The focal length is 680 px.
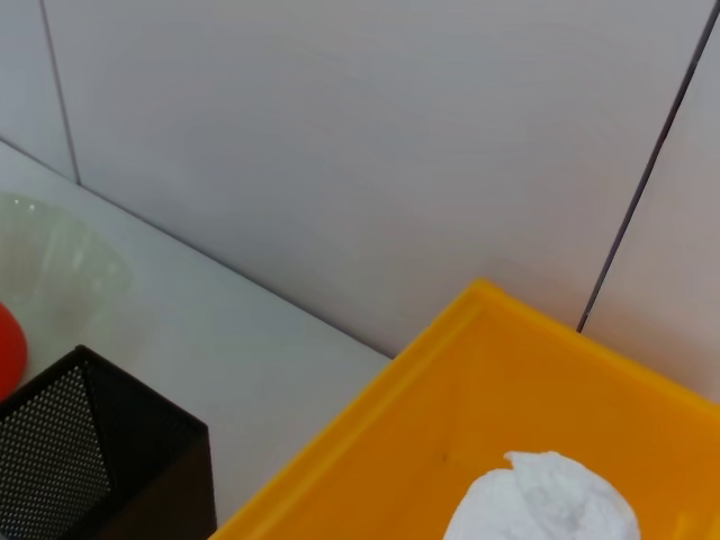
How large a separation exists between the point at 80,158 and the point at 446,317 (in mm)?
358

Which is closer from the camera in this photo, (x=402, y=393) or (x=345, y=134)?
(x=402, y=393)

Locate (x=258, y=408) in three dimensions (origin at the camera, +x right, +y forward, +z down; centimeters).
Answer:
(-6.5, 40.2, 8.1)

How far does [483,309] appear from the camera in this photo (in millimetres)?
331

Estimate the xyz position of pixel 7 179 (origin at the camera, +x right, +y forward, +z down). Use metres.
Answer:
(-0.288, 0.550, -0.074)

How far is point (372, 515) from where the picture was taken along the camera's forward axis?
1.039ft

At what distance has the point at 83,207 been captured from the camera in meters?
0.531

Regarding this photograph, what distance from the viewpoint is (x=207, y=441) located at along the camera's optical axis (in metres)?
0.262

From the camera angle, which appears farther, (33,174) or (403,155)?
(33,174)

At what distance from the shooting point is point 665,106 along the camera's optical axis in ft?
0.884

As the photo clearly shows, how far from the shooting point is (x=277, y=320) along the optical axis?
45.8 cm

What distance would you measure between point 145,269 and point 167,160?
78 mm

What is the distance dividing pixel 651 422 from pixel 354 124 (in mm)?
204

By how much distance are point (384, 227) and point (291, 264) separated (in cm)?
9.1

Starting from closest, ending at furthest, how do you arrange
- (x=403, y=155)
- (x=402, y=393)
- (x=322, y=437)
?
(x=322, y=437)
(x=402, y=393)
(x=403, y=155)

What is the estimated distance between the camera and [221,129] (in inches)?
16.61

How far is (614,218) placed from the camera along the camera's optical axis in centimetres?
30.6

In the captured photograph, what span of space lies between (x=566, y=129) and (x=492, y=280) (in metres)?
0.096

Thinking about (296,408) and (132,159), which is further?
(132,159)

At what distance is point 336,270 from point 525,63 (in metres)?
0.186

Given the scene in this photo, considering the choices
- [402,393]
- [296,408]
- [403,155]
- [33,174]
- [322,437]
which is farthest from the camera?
[33,174]

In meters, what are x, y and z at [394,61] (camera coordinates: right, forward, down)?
(0.013, 0.327, -0.101)

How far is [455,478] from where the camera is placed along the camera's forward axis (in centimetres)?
37.7
